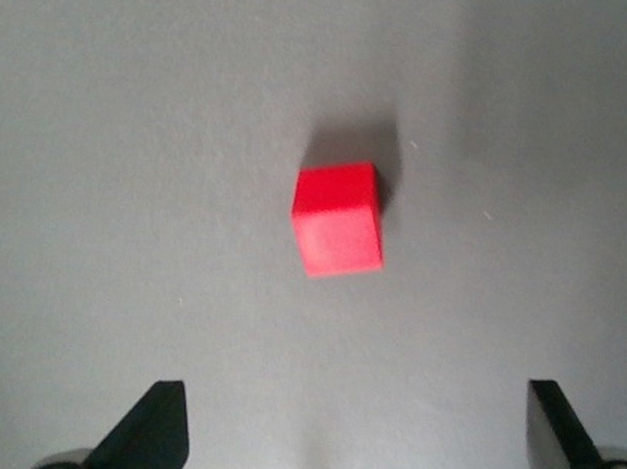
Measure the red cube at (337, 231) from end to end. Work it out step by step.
Actual span ≈ 4.9 cm
Endpoints: (331, 165), (342, 274)
Span in pixels = sqrt((342 - 331)^2 + (274 - 165)^2) = 110 px
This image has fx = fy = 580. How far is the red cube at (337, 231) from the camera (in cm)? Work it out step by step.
Depth = focal length * actual span / span in pixels = 580 * 4.9 / 110 = 25.8 cm
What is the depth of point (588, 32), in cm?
22.9
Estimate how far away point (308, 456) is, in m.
0.410
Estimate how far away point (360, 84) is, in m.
0.244
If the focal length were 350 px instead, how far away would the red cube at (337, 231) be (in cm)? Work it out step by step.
Depth = focal length * actual span / span in pixels = 350 * 4.9 / 110 = 15.6 cm
